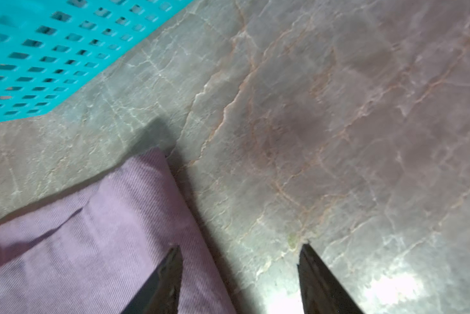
Q1. Q: in the gripper frame, how should the end effector translate to align with the teal perforated basket at (17, 33)?
A) right 3.7 in, then down 3.3 in
B) left 3.7 in, then down 3.3 in
C) right 3.7 in, then up 3.3 in
D) left 3.7 in, then up 3.3 in
A1. D) left 3.7 in, then up 3.3 in

Q2. What's the approach distance from the fingertips to the teal perforated basket at (17, 33)?
A) 2.7 in
B) 1.4 in
C) 5.0 in
D) 9.3 in
A2. B) 1.4 in

